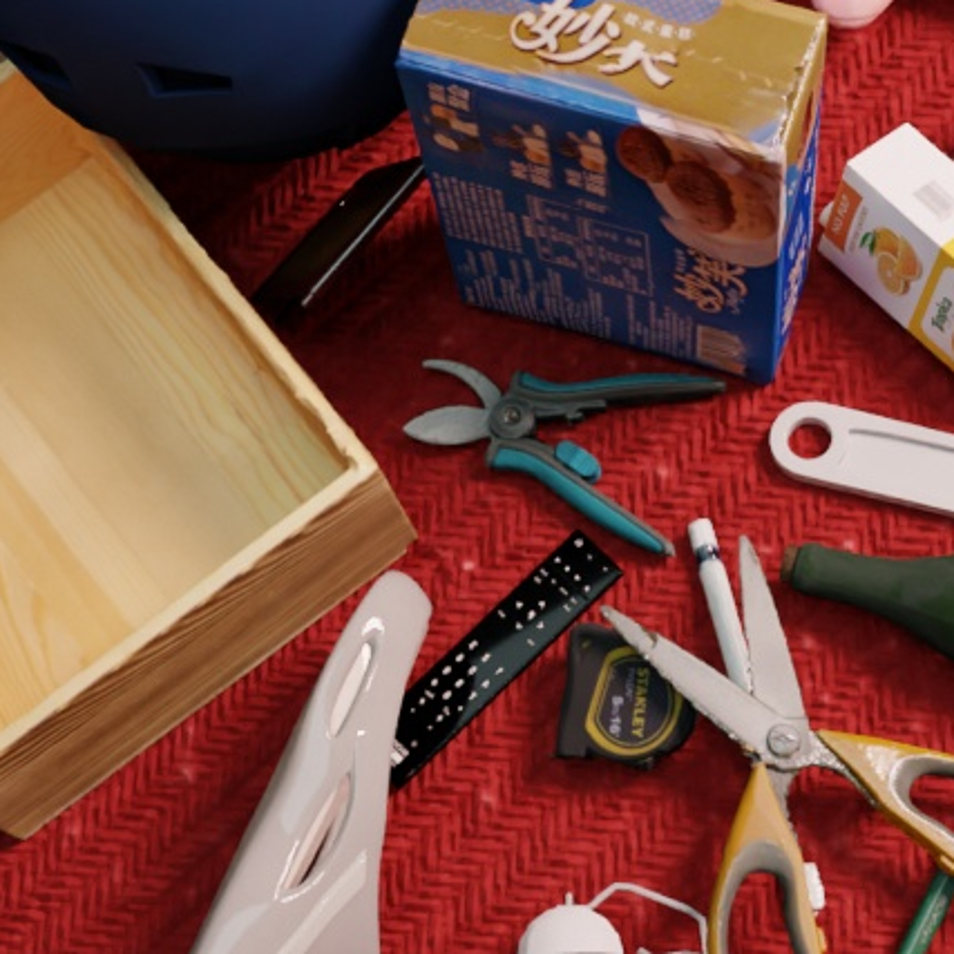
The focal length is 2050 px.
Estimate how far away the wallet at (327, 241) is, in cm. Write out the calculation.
Edge pixels: (415, 157), (265, 319)
True size ~ 9.9 cm
Size in pixels = sqrt((415 - 265)**2 + (319 - 157)**2) = 221 px
Depth = focal length * true size / size in pixels = 2050 * 9.9 / 221 = 91.8 cm
